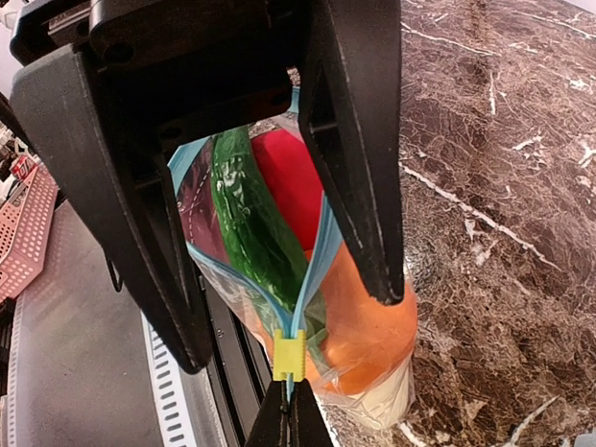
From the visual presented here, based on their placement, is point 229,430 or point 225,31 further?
point 229,430

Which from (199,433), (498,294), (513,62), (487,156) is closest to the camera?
(498,294)

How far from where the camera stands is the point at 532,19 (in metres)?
0.366

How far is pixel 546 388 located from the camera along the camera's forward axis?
16.2 cm

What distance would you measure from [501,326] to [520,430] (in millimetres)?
78

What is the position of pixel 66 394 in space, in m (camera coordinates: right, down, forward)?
(-0.294, 0.219, 0.307)

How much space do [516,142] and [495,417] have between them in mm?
251

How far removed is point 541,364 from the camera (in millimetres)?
172

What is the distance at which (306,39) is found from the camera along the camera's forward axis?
2.84 inches

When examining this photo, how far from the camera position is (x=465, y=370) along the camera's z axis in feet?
0.639

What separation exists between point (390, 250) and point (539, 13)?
0.602 metres

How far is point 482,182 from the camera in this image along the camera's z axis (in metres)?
0.267

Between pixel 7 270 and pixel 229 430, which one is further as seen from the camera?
pixel 7 270

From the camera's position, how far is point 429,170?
0.297 m

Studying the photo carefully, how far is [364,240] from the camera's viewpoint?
7.3 centimetres

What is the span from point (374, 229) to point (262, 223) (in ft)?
0.233

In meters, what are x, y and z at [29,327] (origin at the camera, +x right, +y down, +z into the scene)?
(-0.460, 0.179, 0.413)

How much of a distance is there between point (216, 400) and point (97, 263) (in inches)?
11.71

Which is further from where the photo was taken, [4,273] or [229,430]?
[4,273]

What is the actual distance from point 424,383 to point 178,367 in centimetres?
21.7

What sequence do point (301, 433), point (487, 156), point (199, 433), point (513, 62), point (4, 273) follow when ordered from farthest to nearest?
point (4, 273), point (513, 62), point (487, 156), point (199, 433), point (301, 433)

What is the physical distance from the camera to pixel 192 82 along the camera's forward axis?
0.085 metres

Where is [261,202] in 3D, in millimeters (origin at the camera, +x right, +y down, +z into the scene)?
(-15, -9, 138)
